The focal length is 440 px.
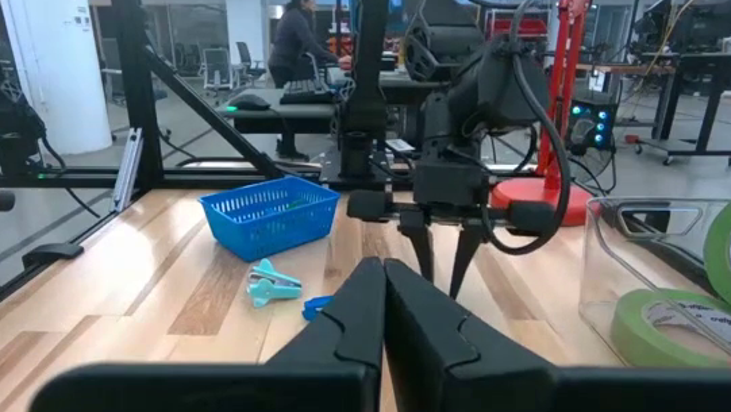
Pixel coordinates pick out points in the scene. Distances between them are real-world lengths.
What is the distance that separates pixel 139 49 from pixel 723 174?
420.4 cm

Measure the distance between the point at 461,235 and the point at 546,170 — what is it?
0.348 metres

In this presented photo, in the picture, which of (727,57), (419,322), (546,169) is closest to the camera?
(419,322)

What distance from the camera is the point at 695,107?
4.634 meters

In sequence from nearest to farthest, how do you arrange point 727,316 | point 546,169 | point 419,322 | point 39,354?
point 419,322 < point 39,354 < point 727,316 < point 546,169

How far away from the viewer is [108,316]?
0.400 metres

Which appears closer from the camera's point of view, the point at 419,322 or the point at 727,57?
the point at 419,322

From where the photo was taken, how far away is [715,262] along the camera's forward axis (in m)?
0.402

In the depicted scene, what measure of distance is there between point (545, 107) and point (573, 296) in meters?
0.210

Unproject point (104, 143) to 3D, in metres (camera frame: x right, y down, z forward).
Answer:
(-2.134, -0.509, 3.471)

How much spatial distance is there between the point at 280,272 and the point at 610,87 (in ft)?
14.162

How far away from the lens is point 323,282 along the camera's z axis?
1.544 ft

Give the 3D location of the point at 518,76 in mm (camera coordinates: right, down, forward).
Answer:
(120, -102, 350)

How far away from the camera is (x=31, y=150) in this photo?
73.7 centimetres

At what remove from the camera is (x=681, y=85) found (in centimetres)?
373.2

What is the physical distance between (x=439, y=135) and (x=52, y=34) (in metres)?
3.871

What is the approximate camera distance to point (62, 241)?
544 millimetres

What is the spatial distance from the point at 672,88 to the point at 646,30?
53.1cm

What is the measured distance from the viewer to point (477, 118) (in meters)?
0.372

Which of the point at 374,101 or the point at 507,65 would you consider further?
the point at 374,101

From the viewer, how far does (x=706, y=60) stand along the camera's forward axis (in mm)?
3613

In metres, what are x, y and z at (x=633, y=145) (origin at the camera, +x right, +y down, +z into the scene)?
(2.457, -0.561, 4.137)

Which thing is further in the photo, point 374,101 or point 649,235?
point 374,101
